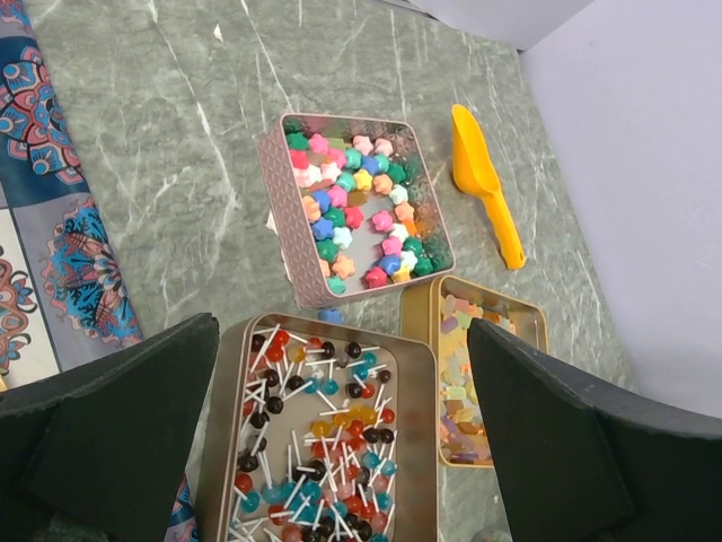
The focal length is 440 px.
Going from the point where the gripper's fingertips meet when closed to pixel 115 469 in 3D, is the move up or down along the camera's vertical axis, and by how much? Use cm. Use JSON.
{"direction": "down", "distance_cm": 2.2}

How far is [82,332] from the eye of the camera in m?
0.294

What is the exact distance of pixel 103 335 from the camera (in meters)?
0.298

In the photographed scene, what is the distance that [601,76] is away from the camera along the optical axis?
75.1 centimetres

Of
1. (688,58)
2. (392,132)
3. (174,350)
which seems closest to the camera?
(174,350)

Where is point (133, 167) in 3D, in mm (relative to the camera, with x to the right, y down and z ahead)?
(-178, -84, 346)

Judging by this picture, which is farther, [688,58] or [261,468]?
[688,58]

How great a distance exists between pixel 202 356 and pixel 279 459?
250 millimetres

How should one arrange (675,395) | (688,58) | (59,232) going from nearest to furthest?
(59,232), (688,58), (675,395)

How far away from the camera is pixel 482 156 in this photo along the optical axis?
0.572 meters

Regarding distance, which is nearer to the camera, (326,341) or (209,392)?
(209,392)

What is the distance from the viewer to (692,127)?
0.673 m

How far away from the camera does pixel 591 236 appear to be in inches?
31.09

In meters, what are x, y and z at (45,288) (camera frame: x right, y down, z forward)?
(-0.208, 0.010, 0.290)

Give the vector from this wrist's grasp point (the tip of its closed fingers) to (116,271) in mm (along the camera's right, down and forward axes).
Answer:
(-165, -19, 159)

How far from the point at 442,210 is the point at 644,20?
0.491 m

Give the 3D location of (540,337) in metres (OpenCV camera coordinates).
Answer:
(0.219, 0.076, 0.532)

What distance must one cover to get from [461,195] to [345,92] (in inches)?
8.02

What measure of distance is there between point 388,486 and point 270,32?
1.541ft

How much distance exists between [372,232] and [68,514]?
416mm

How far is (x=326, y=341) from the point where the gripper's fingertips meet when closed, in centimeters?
25.4

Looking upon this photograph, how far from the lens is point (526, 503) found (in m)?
0.098

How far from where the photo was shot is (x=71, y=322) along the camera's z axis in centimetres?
29.2

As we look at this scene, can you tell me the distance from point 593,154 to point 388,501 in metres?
0.695

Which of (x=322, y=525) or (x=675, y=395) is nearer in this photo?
(x=322, y=525)

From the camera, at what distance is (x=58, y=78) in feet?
1.079

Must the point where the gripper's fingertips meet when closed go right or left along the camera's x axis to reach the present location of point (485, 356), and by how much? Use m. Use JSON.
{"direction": "right", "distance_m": 0.043}
